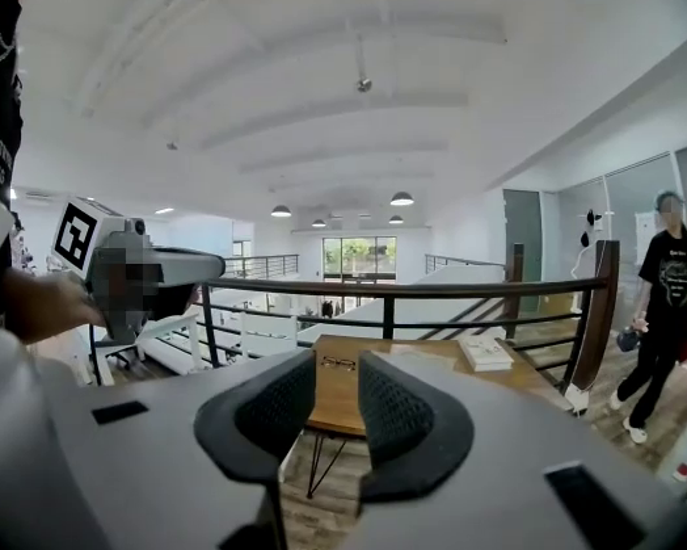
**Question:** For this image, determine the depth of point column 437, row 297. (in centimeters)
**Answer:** Approx. 107.2cm

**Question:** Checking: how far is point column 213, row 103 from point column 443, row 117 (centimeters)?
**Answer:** Approx. 437.3cm

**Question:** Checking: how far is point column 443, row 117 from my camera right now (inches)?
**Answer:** Approx. 116.1in

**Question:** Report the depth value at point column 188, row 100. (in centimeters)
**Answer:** Approx. 205.8cm

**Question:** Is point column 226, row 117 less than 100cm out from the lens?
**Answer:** No

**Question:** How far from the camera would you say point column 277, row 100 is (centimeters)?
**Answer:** Approx. 261.4cm

